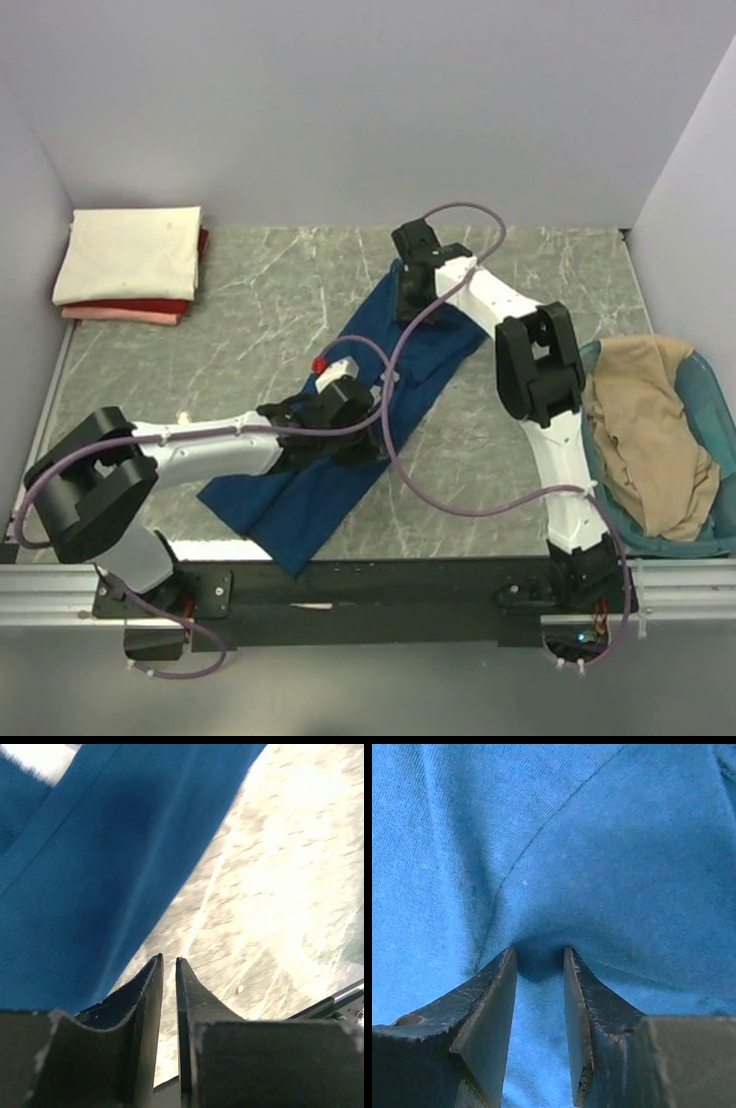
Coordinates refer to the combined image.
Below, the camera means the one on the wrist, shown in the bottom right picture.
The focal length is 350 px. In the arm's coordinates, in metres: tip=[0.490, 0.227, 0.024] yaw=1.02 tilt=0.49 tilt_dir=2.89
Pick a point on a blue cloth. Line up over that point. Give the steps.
Blue cloth: at (616, 834)
Spot straight below the gripper: (539, 956)
Error right in the image ≈ 0.029 m
Error up in the image ≈ 0.053 m
Image right, in the arm's axes = (cos(yaw), sin(yaw)) = (cos(1.02), sin(1.02)) = (0.523, 0.852)
Image up, in the arm's axes = (-sin(yaw), cos(yaw)) = (-0.852, 0.523)
Move = error right × image right + error up × image up = 0.029 × (0.523, 0.852) + 0.053 × (-0.852, 0.523) = (-0.030, 0.052) m
New position = tip + move = (0.490, 0.227) + (-0.030, 0.052) = (0.460, 0.279) m
Length of the move = √((-0.030)² + 0.052²) = 0.060 m
Lined up to begin with (within 0.02 m)? 0.060 ≥ 0.02, so no
